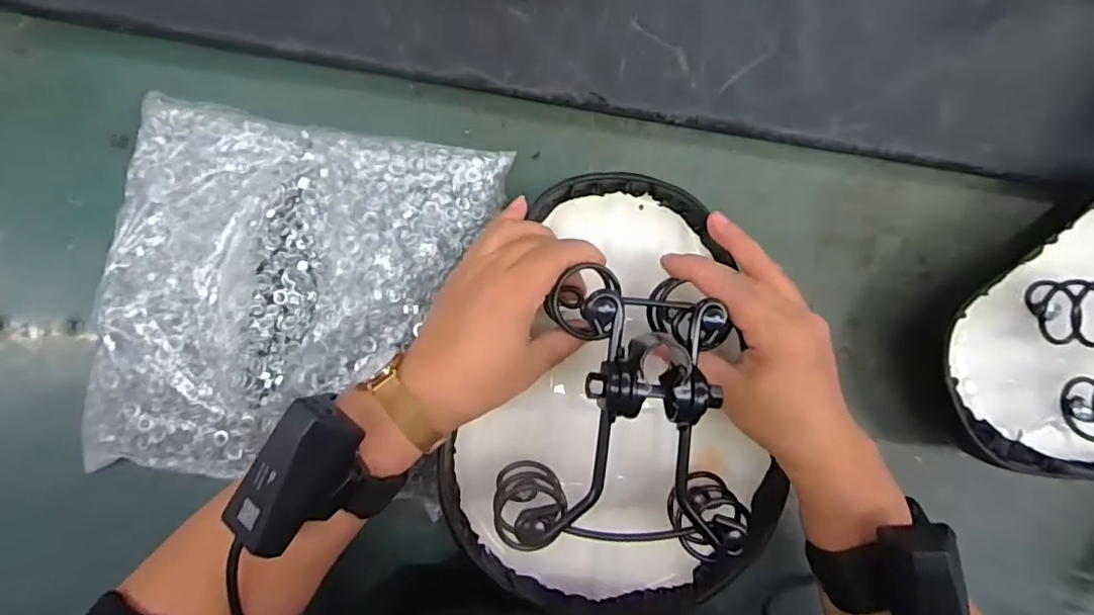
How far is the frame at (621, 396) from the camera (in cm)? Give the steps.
Opposite edges: (600, 264), (600, 541)
Physical size ≈ 16.2 cm
Size in the image = 541 − 264 = 277 px
Focal length ≈ 580 px
Depth = focal length × physical size / size in the image = 580 × 16.2 / 277 = 33.9 cm
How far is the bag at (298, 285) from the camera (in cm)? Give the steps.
Opposite edges: (135, 136), (504, 199)
Physical size ≈ 25.5 cm
Size in the image = √((504 − 135)² + (199 − 136)²) = 374 px
Depth = focal length × physical size / size in the image = 580 × 25.5 / 374 = 39.5 cm
